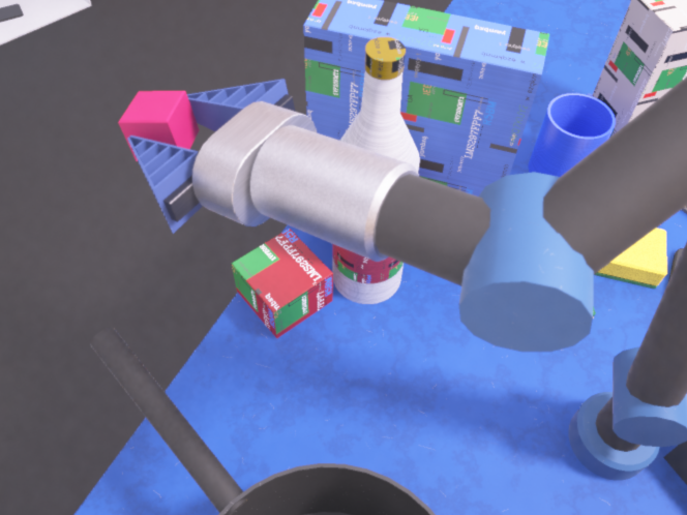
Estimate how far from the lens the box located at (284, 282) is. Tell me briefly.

65.9 cm or so.

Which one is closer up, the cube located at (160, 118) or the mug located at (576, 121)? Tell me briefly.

The cube.

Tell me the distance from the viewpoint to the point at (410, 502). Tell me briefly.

49.0 cm from the camera.

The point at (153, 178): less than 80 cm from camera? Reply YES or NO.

YES

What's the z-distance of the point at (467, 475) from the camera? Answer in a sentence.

That's 60.6 cm.

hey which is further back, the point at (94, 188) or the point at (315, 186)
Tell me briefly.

the point at (94, 188)

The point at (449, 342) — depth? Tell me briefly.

About 68.5 cm.

